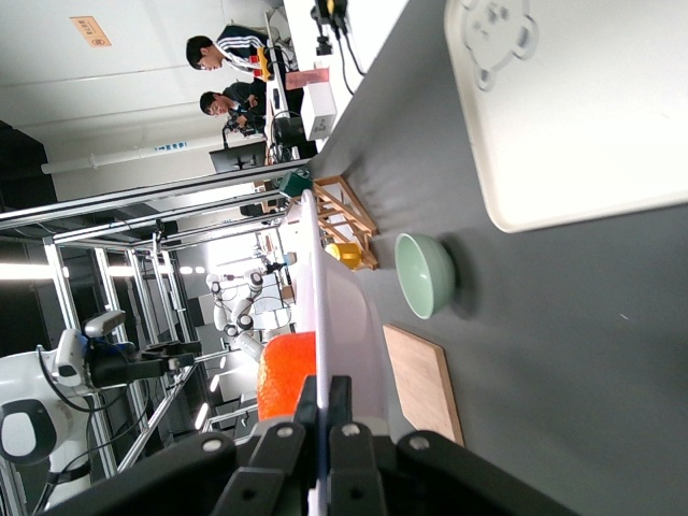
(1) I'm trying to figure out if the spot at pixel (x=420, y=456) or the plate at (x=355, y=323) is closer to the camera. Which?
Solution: the spot at pixel (x=420, y=456)
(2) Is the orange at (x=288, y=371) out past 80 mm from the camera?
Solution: yes
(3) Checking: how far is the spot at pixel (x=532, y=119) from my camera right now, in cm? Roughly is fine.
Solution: about 38 cm
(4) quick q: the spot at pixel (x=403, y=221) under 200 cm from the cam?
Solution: yes
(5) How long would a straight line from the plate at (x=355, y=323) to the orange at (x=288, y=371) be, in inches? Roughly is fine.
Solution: about 2 in
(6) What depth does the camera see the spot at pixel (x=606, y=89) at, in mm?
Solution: about 304 mm
